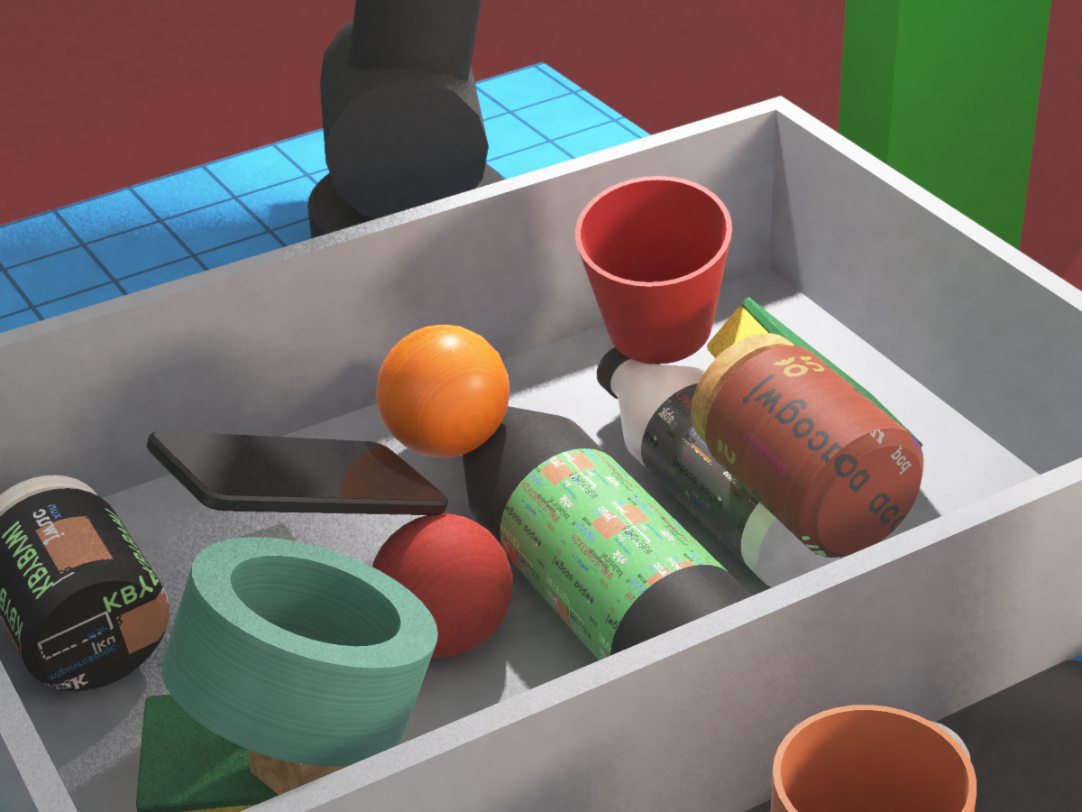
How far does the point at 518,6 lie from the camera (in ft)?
10.648

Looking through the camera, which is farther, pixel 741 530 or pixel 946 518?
pixel 741 530

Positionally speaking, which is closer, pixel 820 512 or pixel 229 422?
pixel 820 512

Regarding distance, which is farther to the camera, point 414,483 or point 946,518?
point 414,483

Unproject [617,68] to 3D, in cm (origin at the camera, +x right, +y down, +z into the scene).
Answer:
(11.8, -52.4, 304.7)

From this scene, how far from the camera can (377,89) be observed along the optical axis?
1.228m

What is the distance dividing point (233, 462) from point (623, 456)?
0.915 feet

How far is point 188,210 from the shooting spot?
139.7cm

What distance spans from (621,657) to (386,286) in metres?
0.385

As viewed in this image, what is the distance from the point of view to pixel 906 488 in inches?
37.44

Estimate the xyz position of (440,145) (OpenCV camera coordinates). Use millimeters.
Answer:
(-64, -166, 1256)

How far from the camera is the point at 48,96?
9.933ft

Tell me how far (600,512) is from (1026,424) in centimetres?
28.1

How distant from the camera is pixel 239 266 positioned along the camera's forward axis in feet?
3.610

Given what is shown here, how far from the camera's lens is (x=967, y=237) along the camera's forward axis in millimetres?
1103

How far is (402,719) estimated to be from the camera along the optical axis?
0.838m

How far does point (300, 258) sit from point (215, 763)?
0.326 metres
